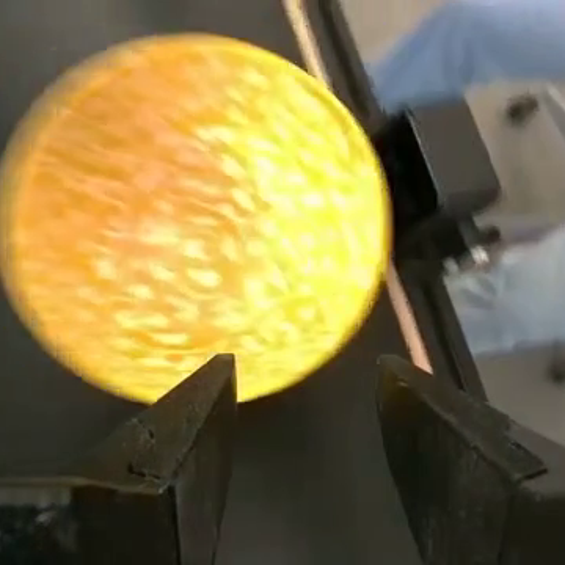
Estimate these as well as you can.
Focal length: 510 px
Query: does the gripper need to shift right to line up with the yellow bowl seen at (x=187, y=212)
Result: no
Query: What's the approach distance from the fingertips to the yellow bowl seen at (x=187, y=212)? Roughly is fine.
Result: 11 centimeters
